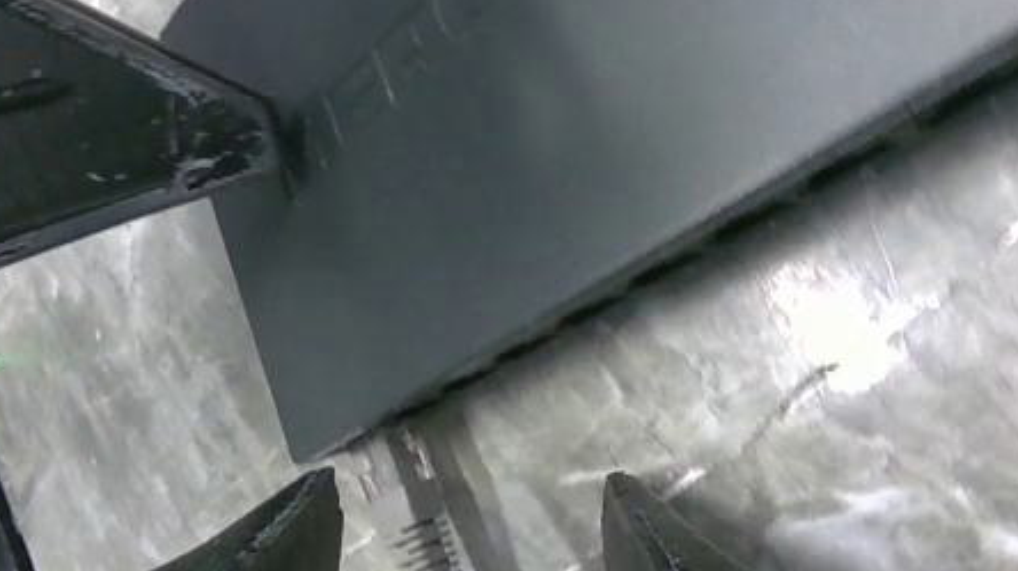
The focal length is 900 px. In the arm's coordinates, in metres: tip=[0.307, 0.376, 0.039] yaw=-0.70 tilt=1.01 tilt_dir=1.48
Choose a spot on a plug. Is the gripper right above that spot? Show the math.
Plug: at (416, 533)
Spot straight below the gripper: (553, 476)
Error right in the picture ≈ -0.021 m
Error up in the picture ≈ -0.011 m
Picture right, in the arm's axes = (cos(yaw), sin(yaw)) = (cos(-0.70), sin(-0.70)) = (0.765, -0.644)
Picture up, in the arm's axes = (-sin(yaw), cos(yaw)) = (0.644, 0.765)
Move = error right * picture right + error up * picture up = -0.021 * (0.765, -0.644) + (-0.011) * (0.644, 0.765) = (-0.023, 0.005) m
New position = tip + move = (0.307, 0.376) + (-0.023, 0.005) = (0.284, 0.381) m
Distance to move = sqrt((-0.023)^2 + 0.005^2) = 0.024 m
Lined up (within 0.02 m)? 0.024 >= 0.02, so no
